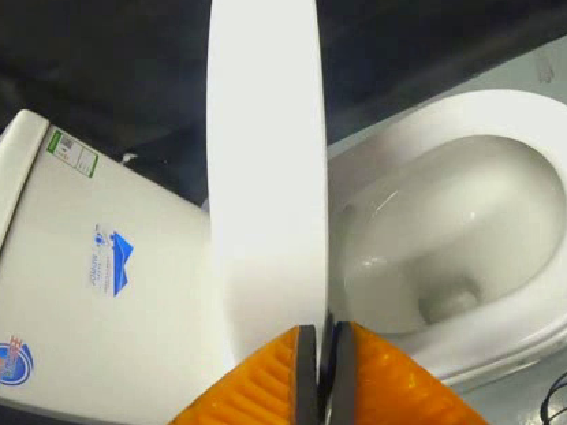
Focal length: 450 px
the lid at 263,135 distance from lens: 13 centimetres
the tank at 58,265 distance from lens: 42 centimetres
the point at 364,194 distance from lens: 50 centimetres
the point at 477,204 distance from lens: 50 centimetres
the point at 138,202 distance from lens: 55 centimetres
